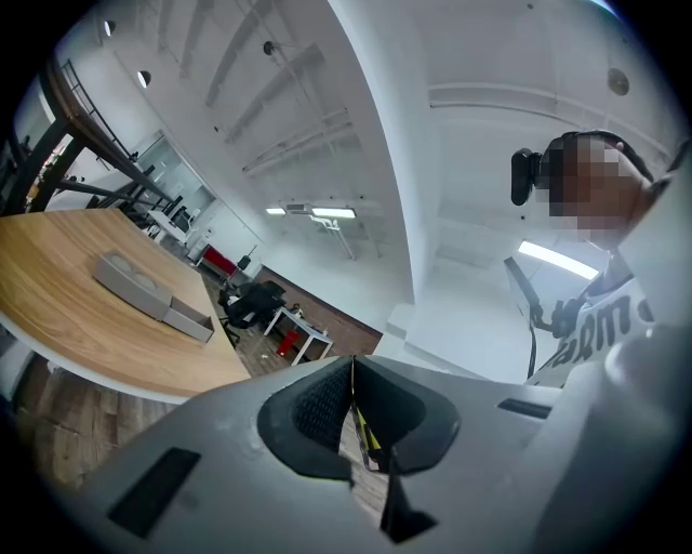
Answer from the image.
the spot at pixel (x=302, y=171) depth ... 337.8 cm.
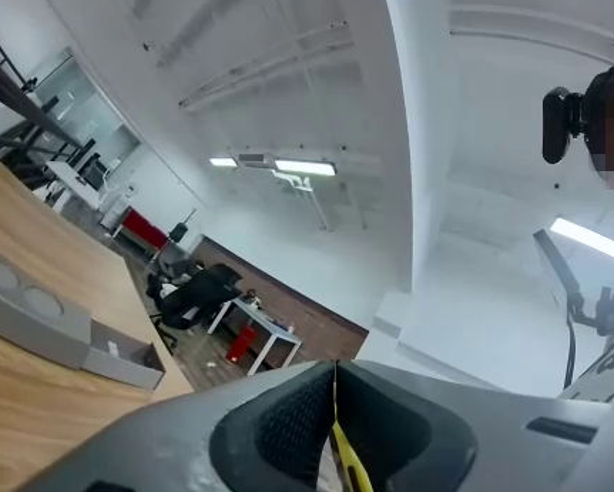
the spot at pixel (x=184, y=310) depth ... 170.8 cm.
